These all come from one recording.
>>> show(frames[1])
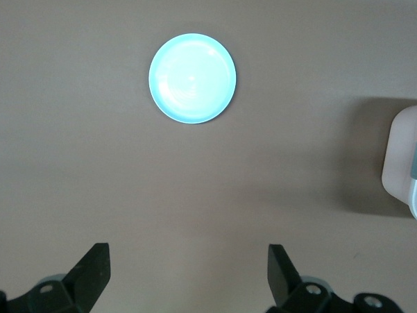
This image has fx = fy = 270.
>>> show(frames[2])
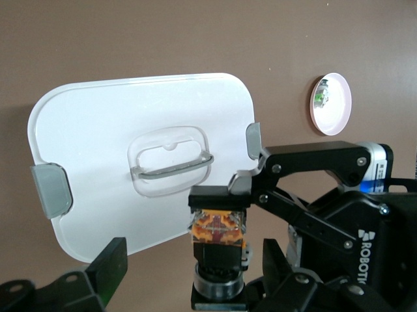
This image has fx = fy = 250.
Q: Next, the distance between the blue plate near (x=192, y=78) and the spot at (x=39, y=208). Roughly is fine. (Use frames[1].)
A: 0.48 metres
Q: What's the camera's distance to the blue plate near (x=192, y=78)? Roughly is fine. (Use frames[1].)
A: 0.58 metres
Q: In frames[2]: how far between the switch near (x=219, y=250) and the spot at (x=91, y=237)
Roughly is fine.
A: 0.23 metres
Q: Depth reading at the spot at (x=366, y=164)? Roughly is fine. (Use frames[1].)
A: 0.59 metres
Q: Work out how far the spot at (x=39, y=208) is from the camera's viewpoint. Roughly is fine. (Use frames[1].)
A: 0.65 metres
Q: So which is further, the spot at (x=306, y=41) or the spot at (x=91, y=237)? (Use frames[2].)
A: The spot at (x=306, y=41)
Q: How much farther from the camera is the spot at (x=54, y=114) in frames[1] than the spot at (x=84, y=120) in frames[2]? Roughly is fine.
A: 0.31 metres
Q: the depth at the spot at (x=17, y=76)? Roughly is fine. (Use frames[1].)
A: 0.60 metres
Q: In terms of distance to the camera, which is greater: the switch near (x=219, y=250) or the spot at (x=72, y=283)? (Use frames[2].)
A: The switch near (x=219, y=250)
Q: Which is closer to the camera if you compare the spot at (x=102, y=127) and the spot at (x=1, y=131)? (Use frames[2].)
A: The spot at (x=102, y=127)
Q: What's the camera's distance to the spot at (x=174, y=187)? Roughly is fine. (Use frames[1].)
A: 0.62 metres
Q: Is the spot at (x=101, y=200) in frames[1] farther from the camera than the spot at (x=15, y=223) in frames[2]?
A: Yep
